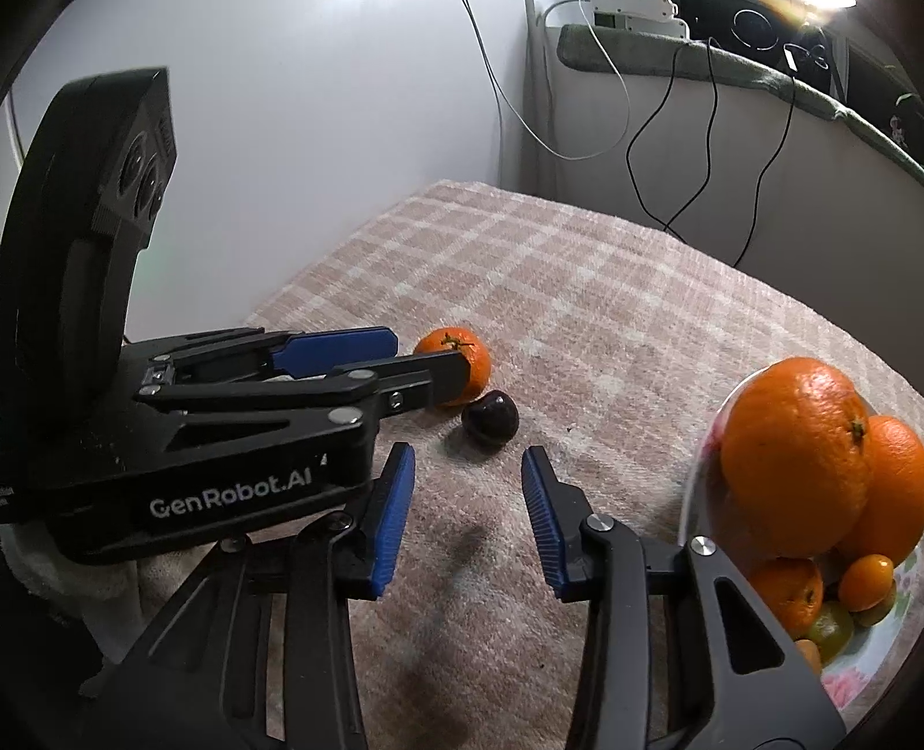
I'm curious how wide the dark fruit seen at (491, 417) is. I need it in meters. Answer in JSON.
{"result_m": 0.025}
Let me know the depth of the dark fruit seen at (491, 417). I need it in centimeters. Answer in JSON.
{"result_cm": 15.0}
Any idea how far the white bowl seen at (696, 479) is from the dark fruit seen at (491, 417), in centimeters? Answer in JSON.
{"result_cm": 8.7}
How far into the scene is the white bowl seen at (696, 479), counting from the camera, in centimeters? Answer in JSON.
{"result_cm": 10.0}
